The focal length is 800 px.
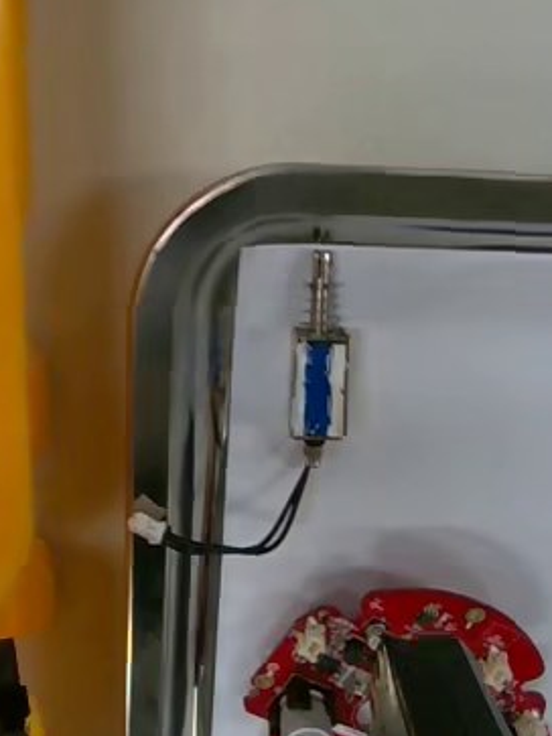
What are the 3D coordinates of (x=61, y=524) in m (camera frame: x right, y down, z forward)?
(-0.065, 0.047, 0.243)

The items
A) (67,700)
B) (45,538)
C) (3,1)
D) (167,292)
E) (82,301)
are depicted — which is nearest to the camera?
(3,1)

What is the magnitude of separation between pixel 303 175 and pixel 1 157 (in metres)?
0.073

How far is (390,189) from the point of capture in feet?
0.622

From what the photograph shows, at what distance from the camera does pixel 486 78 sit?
0.702 ft

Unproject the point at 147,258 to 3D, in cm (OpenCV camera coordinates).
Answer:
(-3.1, -2.7, 19.0)

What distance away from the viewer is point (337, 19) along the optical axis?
0.203m

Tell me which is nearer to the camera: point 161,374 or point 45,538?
point 161,374

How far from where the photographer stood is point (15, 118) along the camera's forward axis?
14.0 cm

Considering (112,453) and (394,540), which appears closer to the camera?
(112,453)

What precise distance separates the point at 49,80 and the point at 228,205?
0.061m

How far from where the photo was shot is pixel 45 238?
0.698ft

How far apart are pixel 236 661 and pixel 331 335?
11.6cm

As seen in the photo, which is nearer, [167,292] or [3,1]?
[3,1]

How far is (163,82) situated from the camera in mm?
202

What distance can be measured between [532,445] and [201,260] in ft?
0.405

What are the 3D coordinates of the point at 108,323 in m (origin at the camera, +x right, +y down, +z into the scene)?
(-0.047, -0.013, 0.223)

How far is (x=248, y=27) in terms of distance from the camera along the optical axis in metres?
0.201

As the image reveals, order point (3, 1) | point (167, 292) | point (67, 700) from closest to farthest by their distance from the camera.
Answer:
point (3, 1)
point (167, 292)
point (67, 700)

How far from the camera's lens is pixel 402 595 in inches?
9.78

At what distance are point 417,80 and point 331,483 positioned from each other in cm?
12.0

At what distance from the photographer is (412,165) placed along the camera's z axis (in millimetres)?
219

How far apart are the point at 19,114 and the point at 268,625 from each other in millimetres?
182
